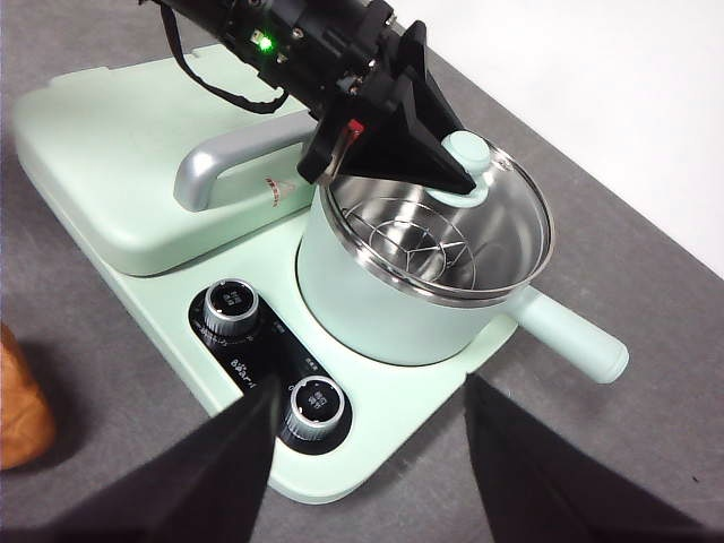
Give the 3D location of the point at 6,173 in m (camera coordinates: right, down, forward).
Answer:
(-0.297, -0.078, 0.416)

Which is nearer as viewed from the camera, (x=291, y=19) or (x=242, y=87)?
(x=291, y=19)

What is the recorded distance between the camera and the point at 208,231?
13.51 inches

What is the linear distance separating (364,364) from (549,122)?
50.3 centimetres

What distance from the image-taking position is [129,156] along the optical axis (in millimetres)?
348

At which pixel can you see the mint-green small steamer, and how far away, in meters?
[385, 307], 0.303 meters

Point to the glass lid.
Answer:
(509, 221)

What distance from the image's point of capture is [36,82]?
0.49 meters

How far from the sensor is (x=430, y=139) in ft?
0.91

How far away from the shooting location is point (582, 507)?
7.0 centimetres

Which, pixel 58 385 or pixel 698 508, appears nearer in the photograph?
pixel 58 385

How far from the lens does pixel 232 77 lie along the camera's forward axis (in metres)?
0.44

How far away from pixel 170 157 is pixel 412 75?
0.18 m

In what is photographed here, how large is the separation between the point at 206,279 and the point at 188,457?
27.7 centimetres

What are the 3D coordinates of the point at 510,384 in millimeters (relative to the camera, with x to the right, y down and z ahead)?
(120, 99, 440)

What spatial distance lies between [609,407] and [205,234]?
37.2 centimetres

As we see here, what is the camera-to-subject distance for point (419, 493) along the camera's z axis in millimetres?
361

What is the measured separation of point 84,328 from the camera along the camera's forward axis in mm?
361

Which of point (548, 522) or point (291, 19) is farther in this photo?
point (291, 19)
